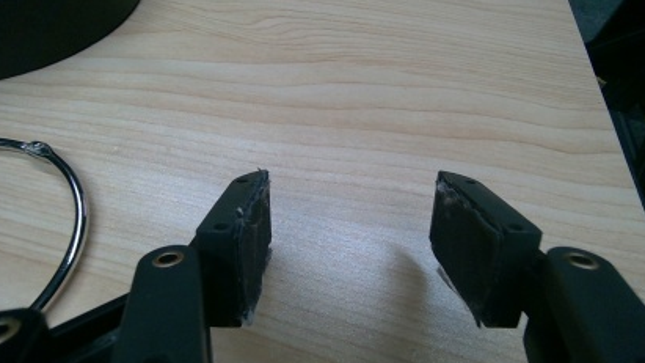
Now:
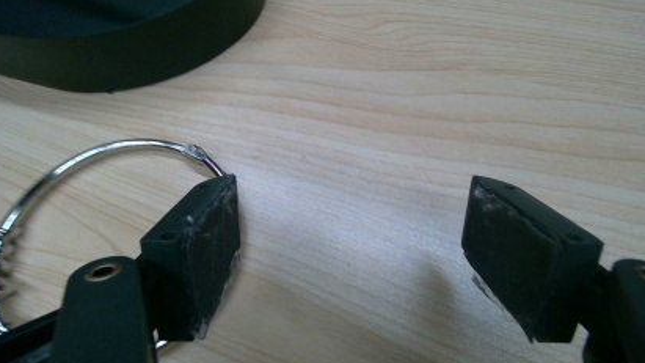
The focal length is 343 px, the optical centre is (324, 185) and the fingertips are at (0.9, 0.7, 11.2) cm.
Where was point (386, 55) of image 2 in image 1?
[264, 49]
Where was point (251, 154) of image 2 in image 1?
[110, 150]
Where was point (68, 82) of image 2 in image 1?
out of view
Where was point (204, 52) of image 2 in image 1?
[68, 47]
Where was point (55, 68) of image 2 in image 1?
out of view
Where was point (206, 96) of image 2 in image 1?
[64, 91]
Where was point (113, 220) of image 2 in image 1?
out of view
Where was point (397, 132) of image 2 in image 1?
[268, 121]
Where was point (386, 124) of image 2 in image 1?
[258, 114]
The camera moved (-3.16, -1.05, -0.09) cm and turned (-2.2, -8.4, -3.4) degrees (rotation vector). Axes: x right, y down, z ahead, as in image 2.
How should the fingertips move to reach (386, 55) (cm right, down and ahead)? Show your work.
Match in image 1: (264, 49)
Lens distortion: small
Corrected for the turn = (264, 49) rotated by (2.2, 8.4, 3.4) degrees = (323, 34)
Shift in x = 323 - 386 = -63 px
Pixels from centre = 323 - 324 = -1 px
Depth = (focal length · move right - pixels from centre · move ahead) / shift = (343 · (-3.16) - (-1) · (-0.09)) / (-63) = (-1083.88 - 0.09) / (-63) = -1083.97 / (-63) = 17.2 cm
Right of the camera = (x - centre x) · depth / focal length = (386 - 324) · 17.2 / 343 = 3.1 cm
Down from the camera = (y - centre y) · depth / focal length = (55 - 185) · 17.2 / 343 = -6.5 cm
From the fingertips = (right, down, depth) - fingertips = (3.1, -6.5, 17.2) - (0.9, 0.7, 11.2) = (2.2, -7.2, 6.0) cm
If I closed now, would that point be between the fingertips? no
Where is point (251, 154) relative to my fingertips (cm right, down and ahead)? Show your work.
Match in image 1: (110, 150)
Lens distortion: small
Corrected for the turn = (110, 150) rotated by (2.2, 8.4, 3.4) degrees = (176, 129)
Shift in x = 176 - 251 = -75 px
Pixels from centre = 176 - 324 = -148 px
Depth = (focal length · move right - pixels from centre · move ahead) / shift = (343 · (-3.16) - (-148) · (-0.09)) / (-75) = (-1083.88 - 13.32) / (-75) = -1097.2 / (-75) = 14.6 cm
Right of the camera = (x - centre x) · depth / focal length = (251 - 324) · 14.6 / 343 = -3.1 cm
Down from the camera = (y - centre y) · depth / focal length = (154 - 185) · 14.6 / 343 = -1.3 cm
From the fingertips = (right, down, depth) - fingertips = (-3.1, -1.3, 14.6) - (0.9, 0.7, 11.2) = (-4.0, -2.0, 3.4) cm
If I closed now, would that point be between the fingertips? no
